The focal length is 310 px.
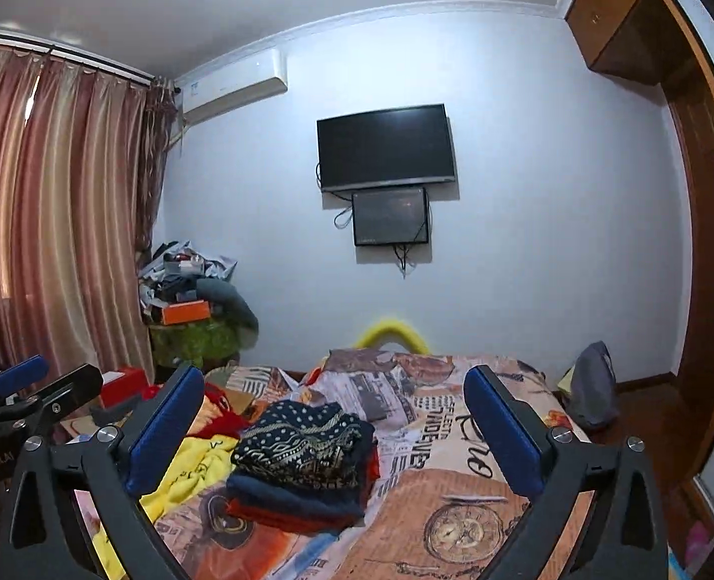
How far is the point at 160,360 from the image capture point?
1.61 m

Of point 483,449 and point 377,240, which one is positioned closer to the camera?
point 483,449

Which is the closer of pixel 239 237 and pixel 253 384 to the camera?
pixel 253 384

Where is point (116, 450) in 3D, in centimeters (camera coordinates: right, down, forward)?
(-6.9, 4.8, 6.0)

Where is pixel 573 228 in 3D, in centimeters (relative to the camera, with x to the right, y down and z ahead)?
(119.4, -32.0, 137.1)

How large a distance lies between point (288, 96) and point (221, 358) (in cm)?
171.0

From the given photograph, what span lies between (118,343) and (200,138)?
153.3 centimetres

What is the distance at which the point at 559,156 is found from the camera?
132.6 cm

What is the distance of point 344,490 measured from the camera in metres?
0.42

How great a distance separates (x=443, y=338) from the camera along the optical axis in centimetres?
164.9

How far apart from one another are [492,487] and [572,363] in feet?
4.77

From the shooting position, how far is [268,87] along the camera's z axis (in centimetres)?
161.3

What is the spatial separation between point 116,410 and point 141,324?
877mm

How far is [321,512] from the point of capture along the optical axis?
0.39 metres

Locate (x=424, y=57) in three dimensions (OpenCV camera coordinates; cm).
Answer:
(43.2, -135.2, 141.1)

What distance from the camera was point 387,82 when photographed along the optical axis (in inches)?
58.85

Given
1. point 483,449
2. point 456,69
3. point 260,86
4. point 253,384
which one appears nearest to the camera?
point 483,449

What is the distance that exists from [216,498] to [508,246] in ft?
5.29

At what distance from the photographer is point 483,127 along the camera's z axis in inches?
55.66

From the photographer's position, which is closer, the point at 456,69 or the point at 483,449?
the point at 483,449

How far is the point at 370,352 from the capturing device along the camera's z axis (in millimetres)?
988

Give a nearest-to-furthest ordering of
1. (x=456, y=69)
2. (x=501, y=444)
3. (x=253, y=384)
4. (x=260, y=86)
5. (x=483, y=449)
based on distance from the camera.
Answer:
(x=501, y=444), (x=483, y=449), (x=253, y=384), (x=456, y=69), (x=260, y=86)

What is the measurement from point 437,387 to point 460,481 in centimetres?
41.5
